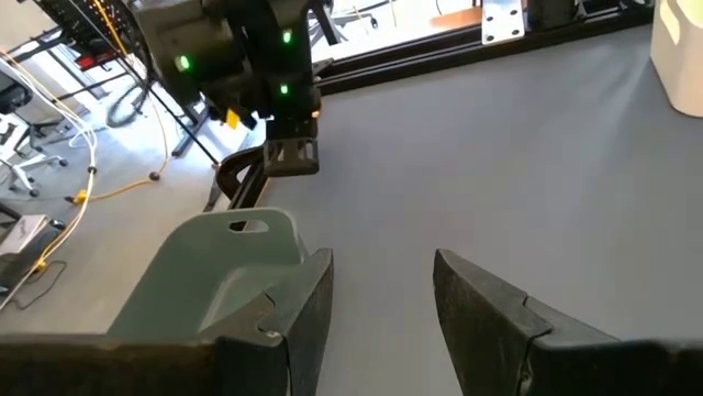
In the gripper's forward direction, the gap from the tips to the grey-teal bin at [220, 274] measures 21.4 centimeters.
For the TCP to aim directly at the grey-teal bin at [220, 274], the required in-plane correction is 14.7 centimeters left and 13.6 centimeters down.
